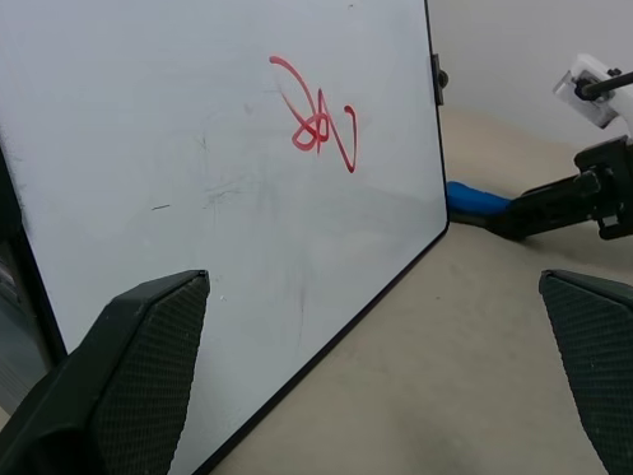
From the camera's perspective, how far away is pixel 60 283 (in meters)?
0.12

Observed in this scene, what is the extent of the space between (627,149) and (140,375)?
31.0 centimetres

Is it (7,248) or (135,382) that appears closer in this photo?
(135,382)

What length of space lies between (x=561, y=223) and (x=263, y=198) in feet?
0.74

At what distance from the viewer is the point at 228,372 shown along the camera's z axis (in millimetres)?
167

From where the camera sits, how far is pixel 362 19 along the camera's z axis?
0.25 meters

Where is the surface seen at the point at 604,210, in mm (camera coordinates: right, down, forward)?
(176, -16, 303)

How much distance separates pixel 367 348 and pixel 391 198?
8.6 centimetres

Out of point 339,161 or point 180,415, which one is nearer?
point 180,415

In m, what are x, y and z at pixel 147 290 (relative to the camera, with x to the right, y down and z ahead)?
(-0.028, 0.009, 0.084)

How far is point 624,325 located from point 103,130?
0.12 meters

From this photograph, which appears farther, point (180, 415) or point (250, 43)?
point (250, 43)

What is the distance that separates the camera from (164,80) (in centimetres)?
14.6

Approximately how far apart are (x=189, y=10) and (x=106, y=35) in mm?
34

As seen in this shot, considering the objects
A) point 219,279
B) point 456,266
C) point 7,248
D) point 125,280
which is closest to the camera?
point 7,248

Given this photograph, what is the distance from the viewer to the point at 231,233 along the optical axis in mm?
170

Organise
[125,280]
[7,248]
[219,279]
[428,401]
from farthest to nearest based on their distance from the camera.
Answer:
[428,401], [219,279], [125,280], [7,248]

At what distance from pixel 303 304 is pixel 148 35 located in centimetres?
11.3

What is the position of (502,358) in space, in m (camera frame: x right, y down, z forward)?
(0.087, 0.057, 0.232)

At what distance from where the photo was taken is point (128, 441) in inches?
2.61

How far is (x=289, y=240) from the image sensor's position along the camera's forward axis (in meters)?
0.20

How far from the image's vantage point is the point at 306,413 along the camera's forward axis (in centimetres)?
18.9

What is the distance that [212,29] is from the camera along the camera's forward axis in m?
0.16
